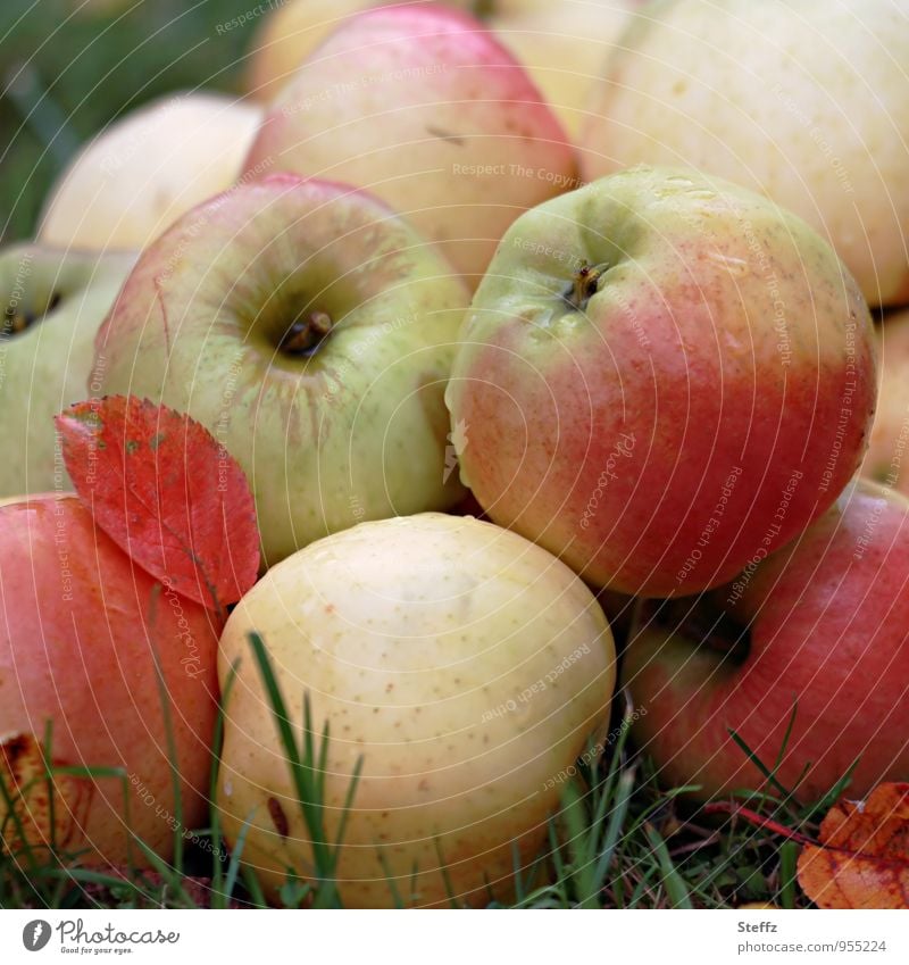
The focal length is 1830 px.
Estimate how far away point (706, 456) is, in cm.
30.8
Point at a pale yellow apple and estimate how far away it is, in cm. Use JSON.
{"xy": [415, 705], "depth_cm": 29.6}
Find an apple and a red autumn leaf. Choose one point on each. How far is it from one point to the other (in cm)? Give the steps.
Apple: pixel (661, 379), depth ≈ 30.6 cm
Red autumn leaf: pixel (164, 496), depth ≈ 31.9 cm
Difference across the image ≈ 8.7 cm
Depth difference = 31.9 - 30.6 = 1.3 cm
Straight-line distance = √(difference across the image² + depth difference²) = √(8.7² + 1.3²) = 8.8 cm
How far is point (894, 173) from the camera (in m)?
0.364
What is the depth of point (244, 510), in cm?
32.4
